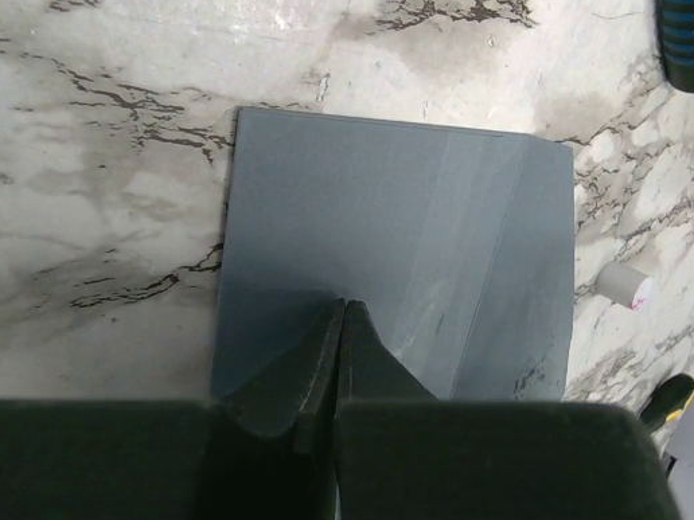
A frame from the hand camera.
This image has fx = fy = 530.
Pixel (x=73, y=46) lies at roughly 0.088 m from the camera.
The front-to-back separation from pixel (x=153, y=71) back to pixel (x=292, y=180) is 0.028 m.
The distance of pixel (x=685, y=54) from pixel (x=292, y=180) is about 0.180 m.
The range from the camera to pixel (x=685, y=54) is 0.202 m.
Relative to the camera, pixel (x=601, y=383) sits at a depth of 0.355 m.
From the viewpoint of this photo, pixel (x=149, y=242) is 0.111 m away.
